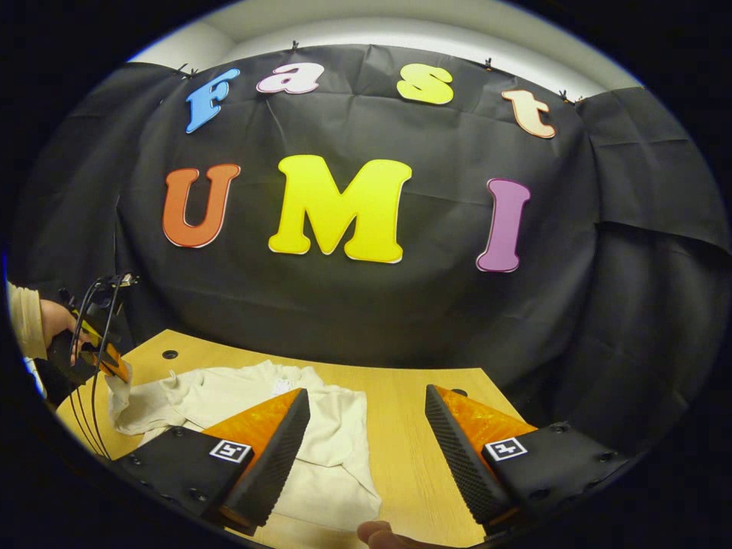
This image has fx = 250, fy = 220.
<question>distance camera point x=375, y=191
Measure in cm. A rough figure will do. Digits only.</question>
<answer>62</answer>
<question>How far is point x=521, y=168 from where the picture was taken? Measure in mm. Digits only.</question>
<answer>597</answer>
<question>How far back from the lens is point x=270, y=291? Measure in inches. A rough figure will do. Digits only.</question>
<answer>25</answer>
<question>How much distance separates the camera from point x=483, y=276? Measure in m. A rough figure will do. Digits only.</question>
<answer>0.66</answer>
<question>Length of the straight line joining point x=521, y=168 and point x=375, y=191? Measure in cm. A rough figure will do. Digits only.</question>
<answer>49</answer>
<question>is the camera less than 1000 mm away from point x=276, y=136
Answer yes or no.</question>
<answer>Yes.</answer>
